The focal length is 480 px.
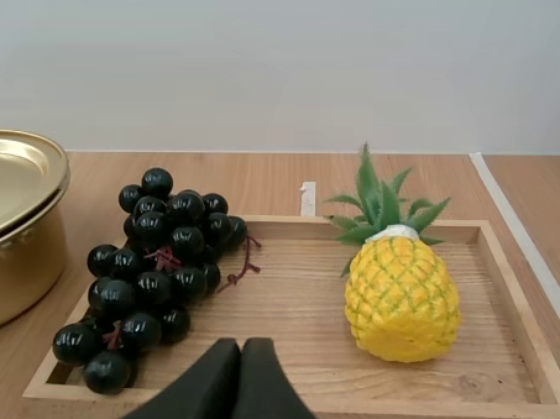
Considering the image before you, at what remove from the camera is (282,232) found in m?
0.346

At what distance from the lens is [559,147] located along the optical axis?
45.8 centimetres

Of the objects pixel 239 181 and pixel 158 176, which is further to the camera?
pixel 239 181

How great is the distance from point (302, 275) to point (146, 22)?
26.8 cm

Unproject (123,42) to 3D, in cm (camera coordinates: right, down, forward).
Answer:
(-14.0, -14.9, 43.9)

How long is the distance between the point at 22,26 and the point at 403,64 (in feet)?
1.116

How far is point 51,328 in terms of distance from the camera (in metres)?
0.298

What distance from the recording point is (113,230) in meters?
0.384

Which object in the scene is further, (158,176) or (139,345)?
(158,176)

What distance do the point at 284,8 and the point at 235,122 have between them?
0.117 metres

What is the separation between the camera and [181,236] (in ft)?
0.933

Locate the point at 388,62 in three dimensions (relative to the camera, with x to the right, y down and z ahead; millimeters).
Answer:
(97, -131, 429)

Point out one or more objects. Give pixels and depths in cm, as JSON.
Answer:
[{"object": "wooden tray", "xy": [517, 361], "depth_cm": 25.0}, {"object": "pineapple", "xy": [399, 294], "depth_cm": 22.2}]

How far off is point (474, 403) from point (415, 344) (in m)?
0.037

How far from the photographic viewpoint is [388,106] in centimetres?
45.2

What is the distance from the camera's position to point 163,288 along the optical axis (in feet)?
0.848

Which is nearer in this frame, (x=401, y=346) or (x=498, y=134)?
(x=401, y=346)

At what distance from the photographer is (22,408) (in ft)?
0.819
